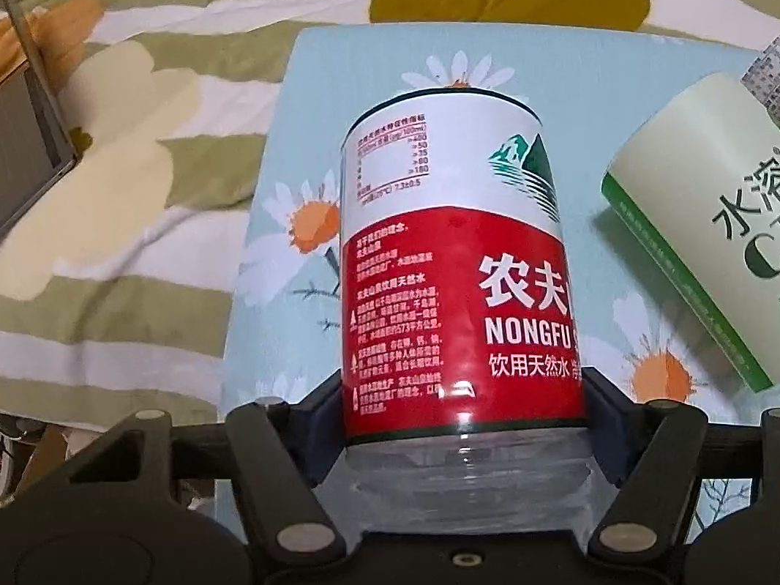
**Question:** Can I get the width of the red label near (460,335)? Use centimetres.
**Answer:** 5.2

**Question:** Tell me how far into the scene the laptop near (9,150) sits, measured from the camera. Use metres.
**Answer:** 0.413

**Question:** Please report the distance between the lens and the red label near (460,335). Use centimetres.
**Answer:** 11.1

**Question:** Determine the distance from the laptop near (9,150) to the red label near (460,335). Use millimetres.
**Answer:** 579

